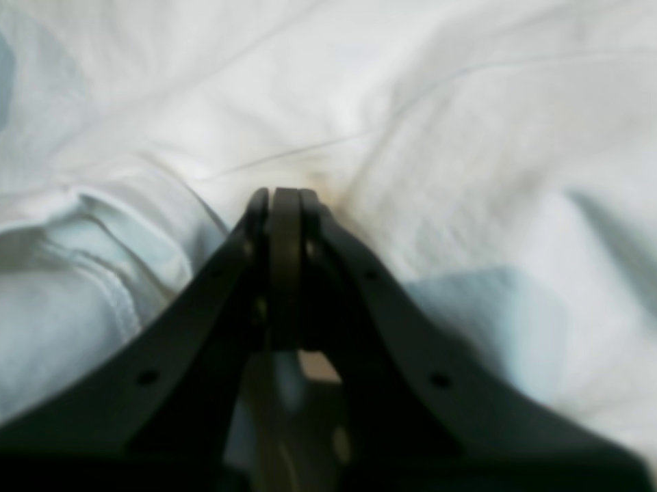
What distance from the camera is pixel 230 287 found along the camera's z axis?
0.078 metres

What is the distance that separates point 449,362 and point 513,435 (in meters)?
0.014

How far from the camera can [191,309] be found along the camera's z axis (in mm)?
72

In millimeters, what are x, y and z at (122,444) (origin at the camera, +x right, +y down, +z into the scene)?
(-26, 25, 44)

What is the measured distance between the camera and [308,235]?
97 mm

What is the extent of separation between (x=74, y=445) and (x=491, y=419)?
0.180 ft

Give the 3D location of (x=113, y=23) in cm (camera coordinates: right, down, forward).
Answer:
(-9.5, -9.9, 15.7)

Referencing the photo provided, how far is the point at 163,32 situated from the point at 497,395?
17.0 centimetres

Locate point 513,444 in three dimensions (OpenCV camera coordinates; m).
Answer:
(0.024, 0.026, 0.051)

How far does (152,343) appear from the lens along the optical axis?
63 millimetres

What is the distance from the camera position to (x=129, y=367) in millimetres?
57

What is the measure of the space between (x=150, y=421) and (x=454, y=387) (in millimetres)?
44

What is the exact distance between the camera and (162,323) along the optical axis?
6.7 cm

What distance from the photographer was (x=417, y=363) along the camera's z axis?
63mm

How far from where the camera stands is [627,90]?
0.097 m

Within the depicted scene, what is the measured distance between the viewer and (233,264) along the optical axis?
85mm
